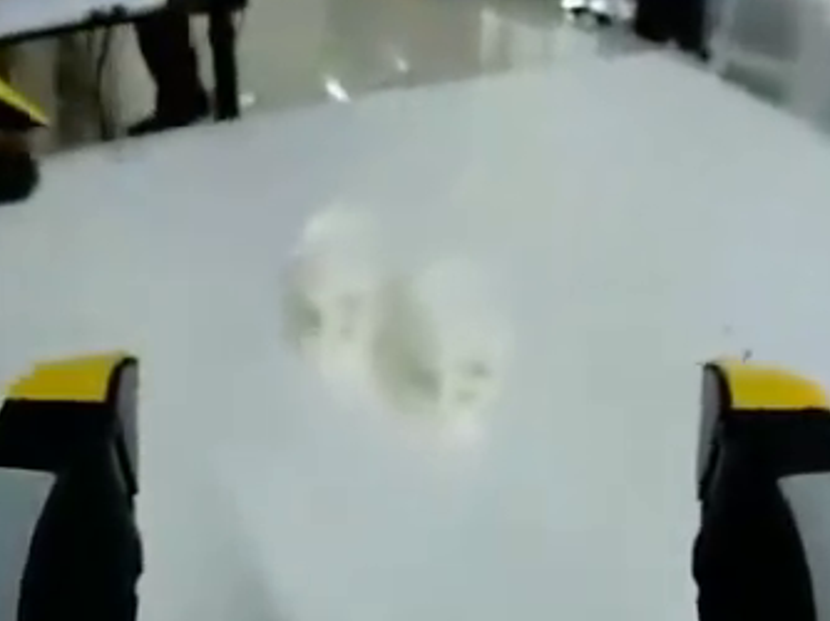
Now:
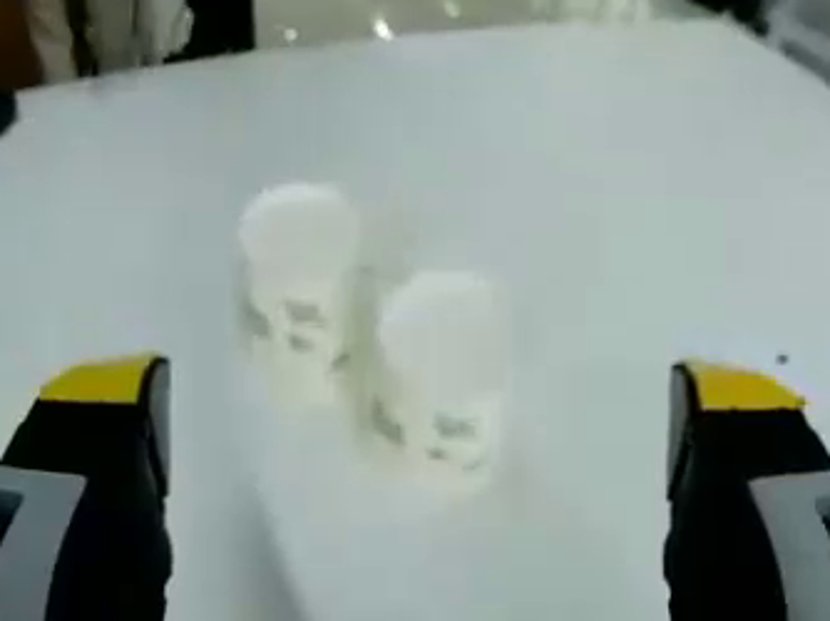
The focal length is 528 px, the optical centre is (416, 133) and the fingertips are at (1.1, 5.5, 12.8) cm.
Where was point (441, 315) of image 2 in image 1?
[441, 336]
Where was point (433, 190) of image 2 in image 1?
[423, 225]
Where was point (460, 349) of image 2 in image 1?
[460, 364]
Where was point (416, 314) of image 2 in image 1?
[420, 336]
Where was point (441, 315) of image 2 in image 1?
[441, 336]
